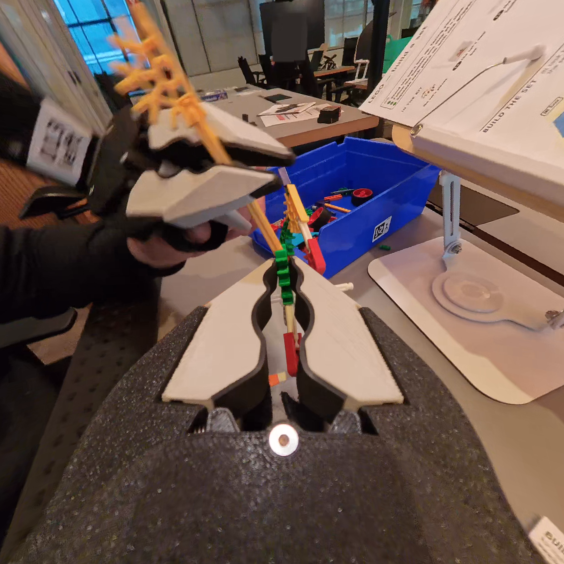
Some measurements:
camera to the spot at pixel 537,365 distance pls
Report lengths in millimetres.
232

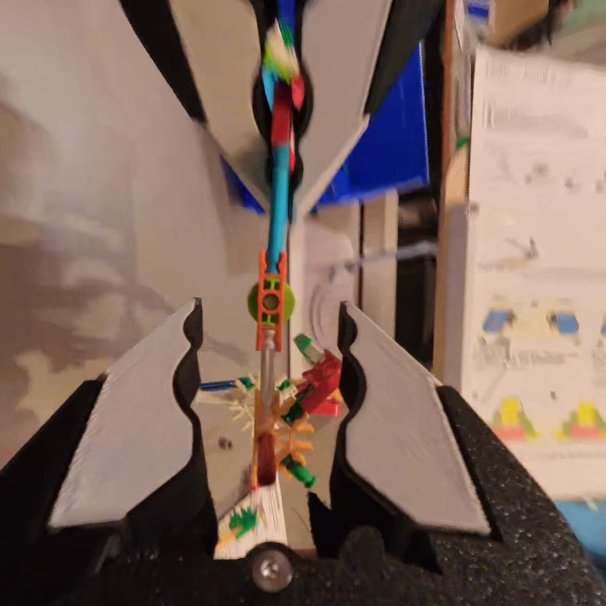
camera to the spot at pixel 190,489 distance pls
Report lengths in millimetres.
65

